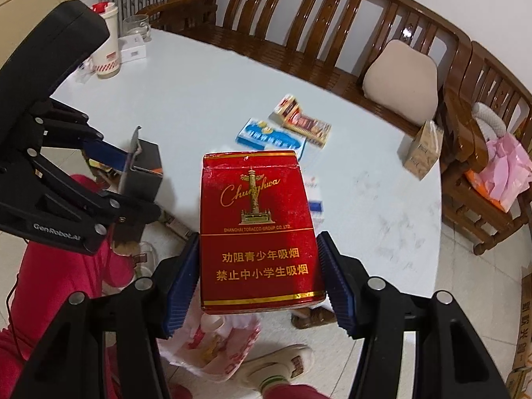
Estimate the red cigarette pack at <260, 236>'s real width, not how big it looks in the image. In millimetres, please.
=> 53
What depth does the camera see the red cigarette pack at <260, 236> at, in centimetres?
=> 10.9
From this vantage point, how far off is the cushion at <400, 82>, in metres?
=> 0.982
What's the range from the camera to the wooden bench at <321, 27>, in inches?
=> 45.5
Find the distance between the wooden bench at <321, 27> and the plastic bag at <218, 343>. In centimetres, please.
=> 152.7
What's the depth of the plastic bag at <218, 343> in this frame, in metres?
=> 0.591
